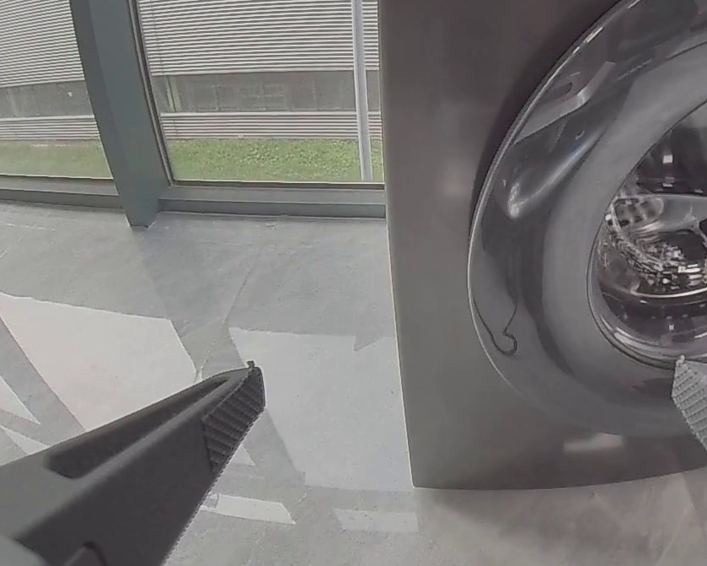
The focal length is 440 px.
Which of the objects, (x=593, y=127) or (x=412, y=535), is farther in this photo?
(x=412, y=535)

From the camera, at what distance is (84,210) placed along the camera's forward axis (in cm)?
131.5

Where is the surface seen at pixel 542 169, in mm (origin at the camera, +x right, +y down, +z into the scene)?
(107, -61, 229)

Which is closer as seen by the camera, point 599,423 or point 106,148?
point 599,423

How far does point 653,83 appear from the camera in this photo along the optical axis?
0.605 feet

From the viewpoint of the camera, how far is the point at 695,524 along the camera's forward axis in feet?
1.618

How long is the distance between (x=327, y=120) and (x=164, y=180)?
0.536 metres

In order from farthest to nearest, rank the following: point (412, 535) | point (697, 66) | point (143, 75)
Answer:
point (143, 75) → point (412, 535) → point (697, 66)

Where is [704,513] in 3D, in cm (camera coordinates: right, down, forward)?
(46.7, 37.4, 49.9)

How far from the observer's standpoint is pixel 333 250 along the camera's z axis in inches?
42.29

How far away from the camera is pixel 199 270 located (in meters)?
1.064

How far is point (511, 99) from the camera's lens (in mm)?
233

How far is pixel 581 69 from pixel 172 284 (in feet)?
3.307

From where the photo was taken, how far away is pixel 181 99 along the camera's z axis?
1.099m

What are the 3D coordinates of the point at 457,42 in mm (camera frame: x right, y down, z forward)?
(55, -134, 217)

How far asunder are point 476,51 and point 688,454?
615 millimetres

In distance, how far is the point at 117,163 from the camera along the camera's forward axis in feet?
3.588

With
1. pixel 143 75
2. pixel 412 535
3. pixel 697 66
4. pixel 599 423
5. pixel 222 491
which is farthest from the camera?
pixel 143 75

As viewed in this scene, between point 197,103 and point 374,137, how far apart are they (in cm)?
48.6

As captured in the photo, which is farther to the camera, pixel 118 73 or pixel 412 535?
pixel 118 73

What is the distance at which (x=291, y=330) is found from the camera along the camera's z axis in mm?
898

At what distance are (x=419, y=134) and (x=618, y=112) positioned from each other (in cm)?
12.3

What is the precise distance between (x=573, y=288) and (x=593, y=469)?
1.249ft
